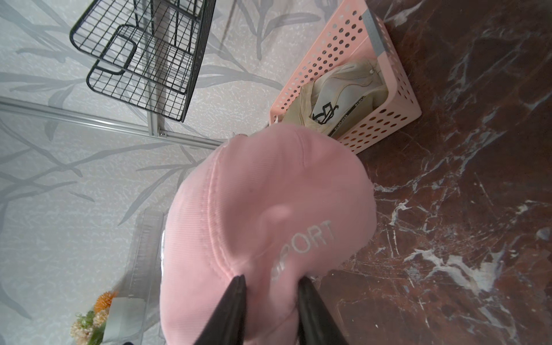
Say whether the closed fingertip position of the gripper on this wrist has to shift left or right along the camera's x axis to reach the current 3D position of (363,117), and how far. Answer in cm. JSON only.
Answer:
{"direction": "right", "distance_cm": 12.7}

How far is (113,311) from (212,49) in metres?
0.680

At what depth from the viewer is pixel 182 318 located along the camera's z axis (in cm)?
10.2

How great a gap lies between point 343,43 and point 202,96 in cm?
44.9

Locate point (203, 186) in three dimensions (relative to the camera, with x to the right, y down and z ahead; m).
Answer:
(-0.038, 0.007, 0.111)

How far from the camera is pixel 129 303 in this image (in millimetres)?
533

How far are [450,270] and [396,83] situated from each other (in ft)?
0.686

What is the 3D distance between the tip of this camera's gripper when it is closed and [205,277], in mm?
35

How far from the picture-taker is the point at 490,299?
194 mm

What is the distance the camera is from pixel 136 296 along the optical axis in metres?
0.570

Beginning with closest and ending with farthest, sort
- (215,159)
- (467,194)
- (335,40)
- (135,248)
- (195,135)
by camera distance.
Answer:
(215,159)
(467,194)
(335,40)
(135,248)
(195,135)

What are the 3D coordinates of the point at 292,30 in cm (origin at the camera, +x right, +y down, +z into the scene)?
(5.5, -31.8, 46.0)

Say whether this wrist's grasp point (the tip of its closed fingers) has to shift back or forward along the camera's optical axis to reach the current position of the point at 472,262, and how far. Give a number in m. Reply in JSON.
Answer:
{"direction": "forward", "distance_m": 0.113}

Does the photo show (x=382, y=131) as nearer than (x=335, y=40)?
Yes

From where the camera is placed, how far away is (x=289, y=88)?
0.467 meters

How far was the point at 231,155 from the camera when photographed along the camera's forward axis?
0.387 feet

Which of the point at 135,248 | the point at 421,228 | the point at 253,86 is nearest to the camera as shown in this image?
the point at 421,228

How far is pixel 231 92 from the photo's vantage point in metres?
0.627

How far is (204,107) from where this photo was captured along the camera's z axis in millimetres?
680

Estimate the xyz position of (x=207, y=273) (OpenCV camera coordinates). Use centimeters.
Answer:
(-3.2, 4.9, 10.1)

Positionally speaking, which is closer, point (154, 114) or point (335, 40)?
point (335, 40)

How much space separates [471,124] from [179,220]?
31.3 centimetres

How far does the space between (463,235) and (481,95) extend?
14.8 centimetres

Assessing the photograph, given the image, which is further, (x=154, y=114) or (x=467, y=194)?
(x=154, y=114)

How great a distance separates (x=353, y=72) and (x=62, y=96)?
844 millimetres

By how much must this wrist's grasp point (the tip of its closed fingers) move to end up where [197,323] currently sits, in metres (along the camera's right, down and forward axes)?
(-0.038, 0.023, 0.006)

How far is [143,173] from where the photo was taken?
73.6 centimetres
